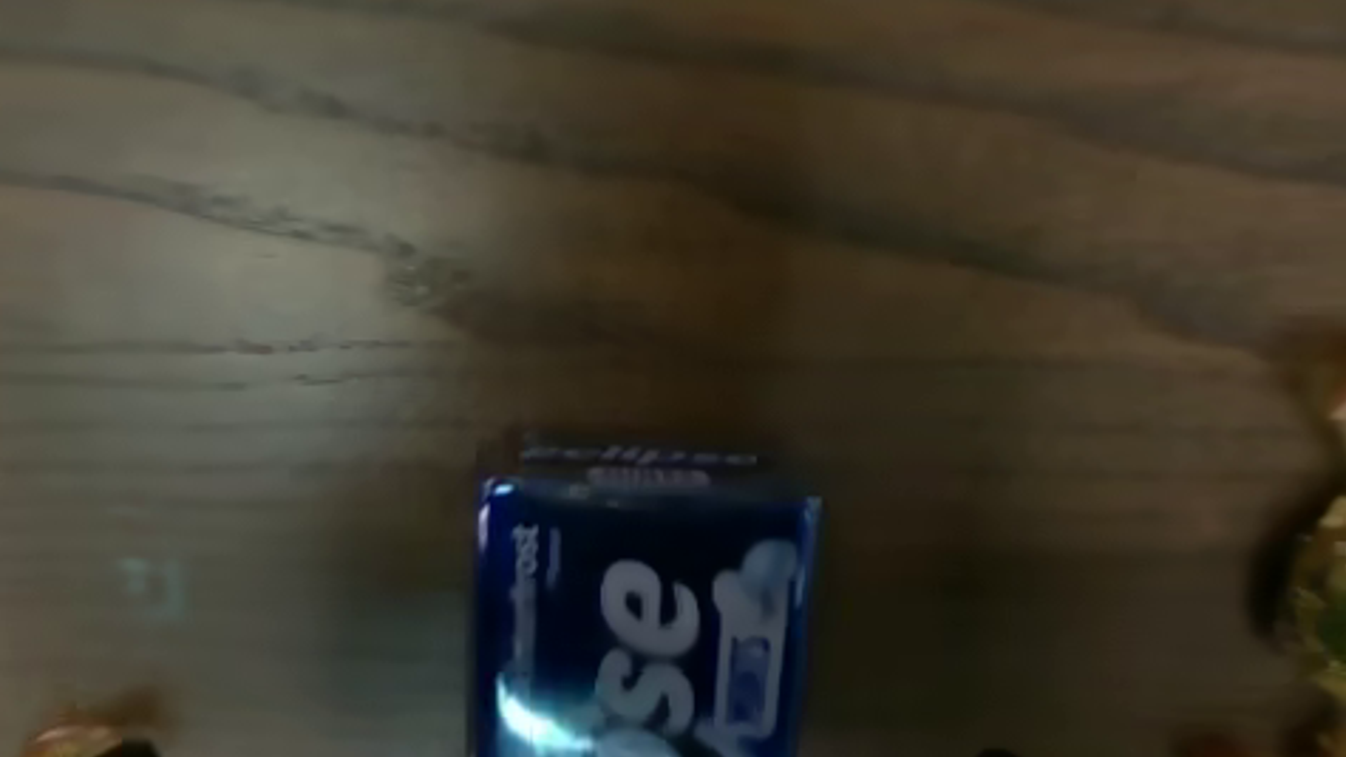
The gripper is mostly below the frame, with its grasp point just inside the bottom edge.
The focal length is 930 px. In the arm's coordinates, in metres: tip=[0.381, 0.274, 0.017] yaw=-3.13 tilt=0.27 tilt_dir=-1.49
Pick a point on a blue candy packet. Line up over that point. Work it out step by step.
Blue candy packet: pixel (636, 698)
Where the gripper would land: (573, 736)
Offset right in the image ≈ 0.007 m
Offset up in the image ≈ 0.004 m
Image right, in the arm's axes = (cos(yaw), sin(yaw)) = (cos(-3.13), sin(-3.13)) = (-1.000, -0.012)
Image up, in the arm's axes = (-sin(yaw), cos(yaw)) = (0.012, -1.000)
Move = offset right · image right + offset up · image up = 0.007 · (-1.000, -0.012) + 0.004 · (0.012, -1.000) = (-0.007, -0.004) m
New position = tip + move = (0.381, 0.274) + (-0.007, -0.004) = (0.374, 0.270) m
Distance to move = √((-0.007)² + (-0.004)²) = 0.008 m
Lined up to begin with (within 0.02 m)? 0.008 < 0.02, so yes
